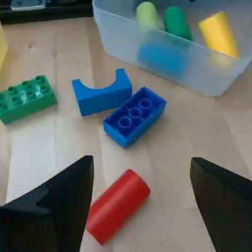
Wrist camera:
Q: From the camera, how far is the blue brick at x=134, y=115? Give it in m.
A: 0.237 metres
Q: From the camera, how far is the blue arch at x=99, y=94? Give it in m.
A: 0.235 metres
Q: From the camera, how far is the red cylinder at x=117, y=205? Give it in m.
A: 0.177 metres
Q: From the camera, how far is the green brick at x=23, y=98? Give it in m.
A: 0.243 metres
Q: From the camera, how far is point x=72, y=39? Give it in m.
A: 0.323 metres
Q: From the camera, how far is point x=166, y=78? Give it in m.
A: 0.283 metres
